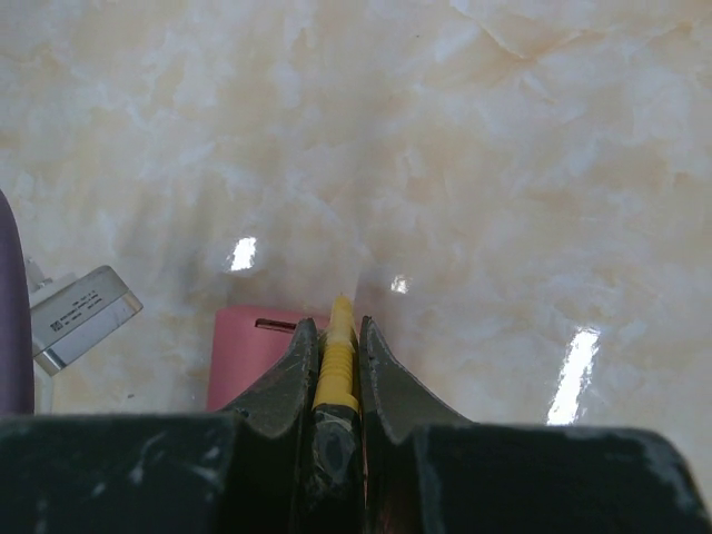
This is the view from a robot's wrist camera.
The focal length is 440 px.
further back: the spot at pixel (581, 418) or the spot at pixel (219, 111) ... spot at pixel (219, 111)
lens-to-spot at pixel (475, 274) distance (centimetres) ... 21.3
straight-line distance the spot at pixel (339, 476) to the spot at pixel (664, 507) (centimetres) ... 6.1
